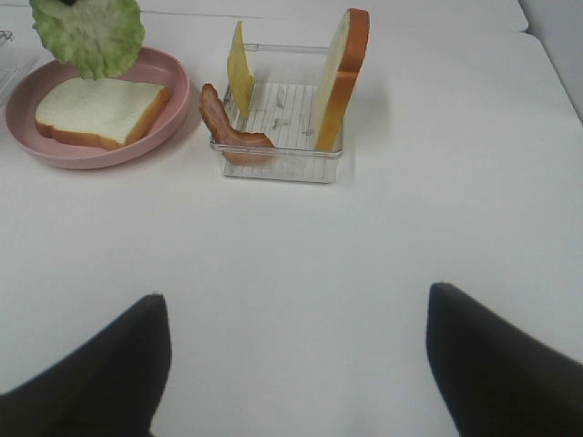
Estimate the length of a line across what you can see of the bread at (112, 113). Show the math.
Real size ≈ 13.0 cm
Endpoints: (38, 105), (155, 119)
Size in pixels = √((155 − 38)² + (119 − 105)²) = 118 px
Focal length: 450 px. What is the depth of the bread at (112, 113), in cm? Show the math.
Depth = focal length × real size / size in pixels = 450 × 13.0 / 118 = 49.6 cm
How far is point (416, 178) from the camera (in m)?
0.48
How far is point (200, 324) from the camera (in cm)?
37.5
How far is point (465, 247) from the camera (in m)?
0.42
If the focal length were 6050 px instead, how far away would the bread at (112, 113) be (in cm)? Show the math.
Depth = focal length × real size / size in pixels = 6050 × 13.0 / 118 = 666.5 cm
